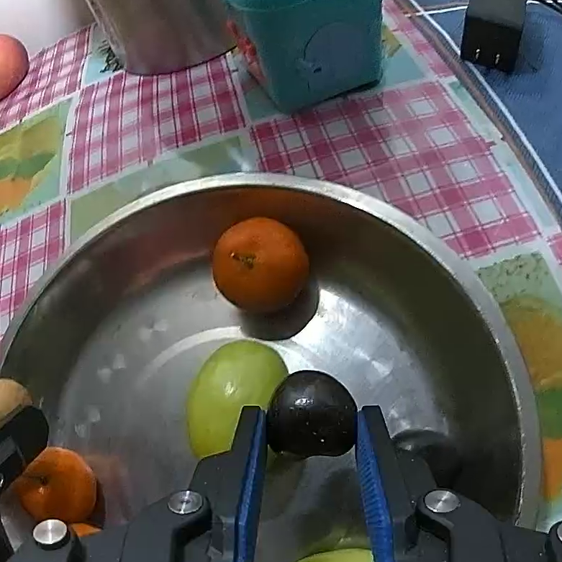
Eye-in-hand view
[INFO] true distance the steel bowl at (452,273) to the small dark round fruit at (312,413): 7.7 centimeters.
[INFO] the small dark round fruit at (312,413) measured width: 2.5 centimeters.
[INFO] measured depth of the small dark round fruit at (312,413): 11.6 centimeters.
